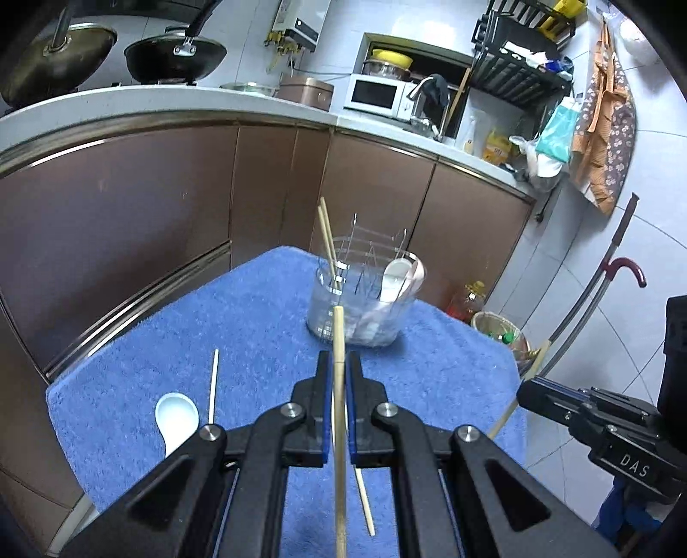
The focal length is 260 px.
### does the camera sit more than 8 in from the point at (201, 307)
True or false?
true

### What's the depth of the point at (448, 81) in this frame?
46.3 in

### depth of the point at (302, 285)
19.2 in

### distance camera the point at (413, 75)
47.6 in

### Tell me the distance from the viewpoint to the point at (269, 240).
34.0 in

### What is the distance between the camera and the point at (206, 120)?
15.1 in

